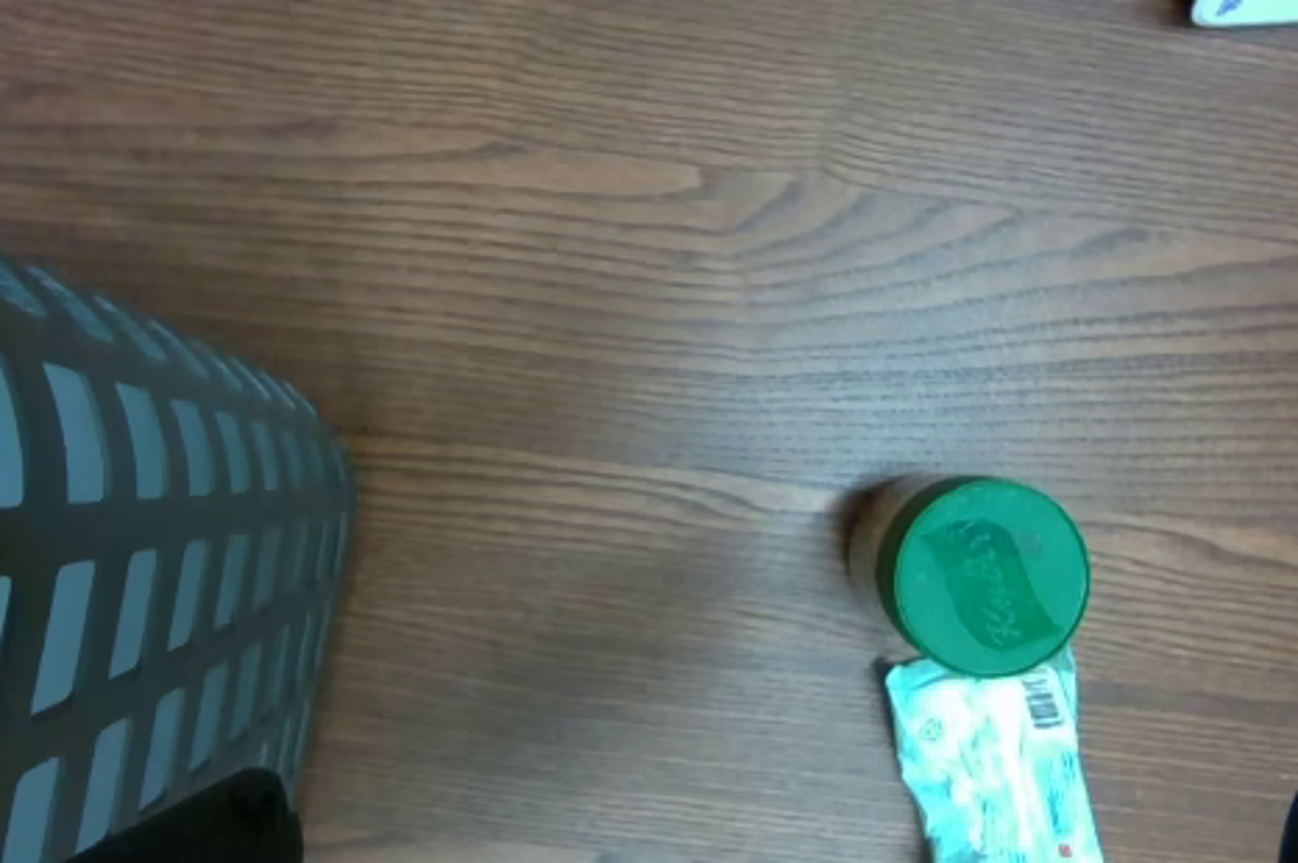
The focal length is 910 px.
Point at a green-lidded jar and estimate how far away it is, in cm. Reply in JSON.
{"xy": [967, 555], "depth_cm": 29.3}
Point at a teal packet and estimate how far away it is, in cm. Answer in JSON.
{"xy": [987, 727], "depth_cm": 35.7}
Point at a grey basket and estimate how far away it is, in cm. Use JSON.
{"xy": [101, 499], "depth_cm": 15.6}
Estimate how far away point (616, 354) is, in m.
0.369
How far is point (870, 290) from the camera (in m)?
0.373
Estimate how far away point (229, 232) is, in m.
0.360
